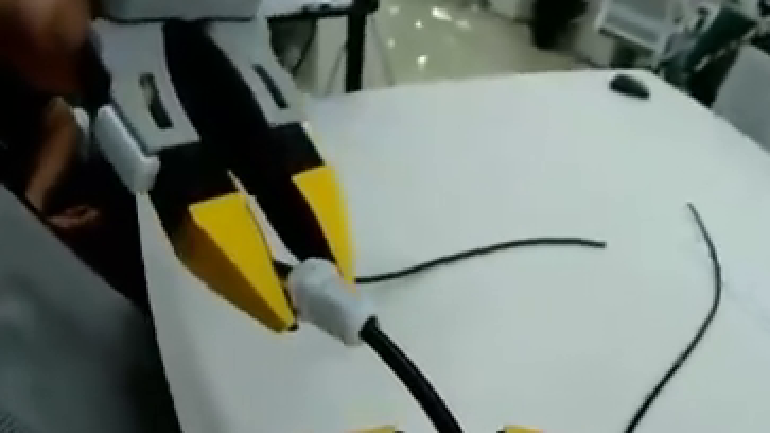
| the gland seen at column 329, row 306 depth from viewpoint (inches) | 5.2 |
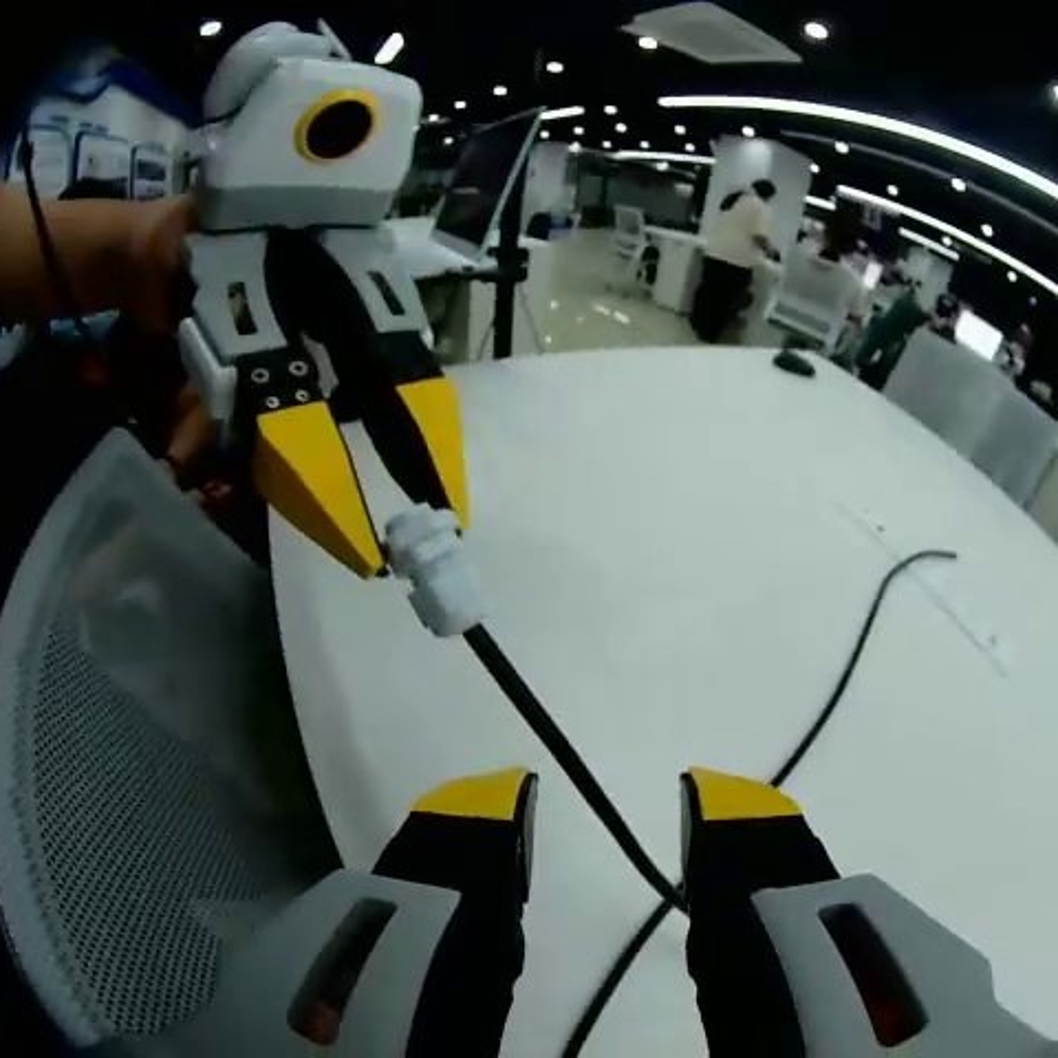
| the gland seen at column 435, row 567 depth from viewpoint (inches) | 4.5 |
